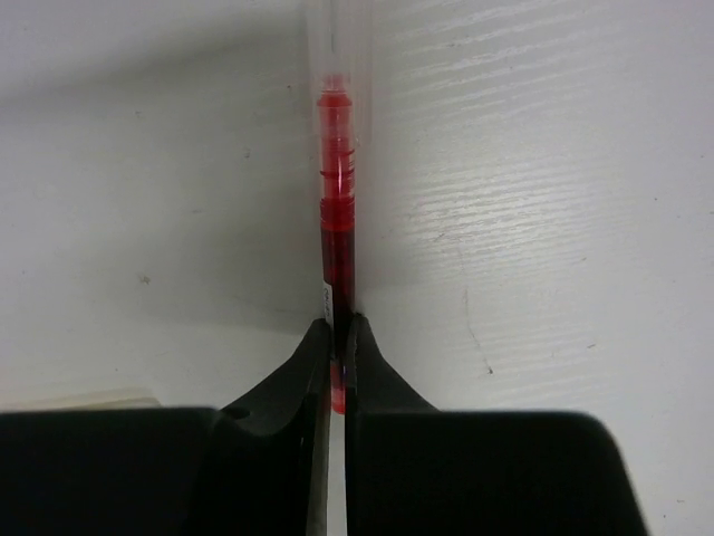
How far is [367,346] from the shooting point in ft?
0.370

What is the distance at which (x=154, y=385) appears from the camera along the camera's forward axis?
0.548 ft

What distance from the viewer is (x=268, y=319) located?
0.152m

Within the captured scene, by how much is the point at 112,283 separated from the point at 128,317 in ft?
0.047

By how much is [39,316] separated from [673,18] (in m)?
0.205

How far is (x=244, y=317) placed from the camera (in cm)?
15.1

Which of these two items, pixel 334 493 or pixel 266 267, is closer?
pixel 266 267

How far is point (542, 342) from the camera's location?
162 millimetres

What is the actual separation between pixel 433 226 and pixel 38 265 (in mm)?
124

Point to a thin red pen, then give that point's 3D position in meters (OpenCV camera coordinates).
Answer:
(337,223), at (-0.006, -0.014, 0.129)

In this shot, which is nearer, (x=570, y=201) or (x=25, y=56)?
(x=25, y=56)

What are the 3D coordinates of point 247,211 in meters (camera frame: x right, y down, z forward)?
(-0.033, -0.018, 0.130)

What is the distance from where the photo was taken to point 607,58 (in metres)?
0.112

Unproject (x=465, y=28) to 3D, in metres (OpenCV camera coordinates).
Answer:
(0.026, -0.059, 0.107)

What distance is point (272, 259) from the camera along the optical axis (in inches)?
5.49

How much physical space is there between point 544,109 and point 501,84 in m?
0.014

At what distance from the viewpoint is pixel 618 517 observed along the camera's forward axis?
28mm

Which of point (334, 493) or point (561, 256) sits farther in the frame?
point (334, 493)
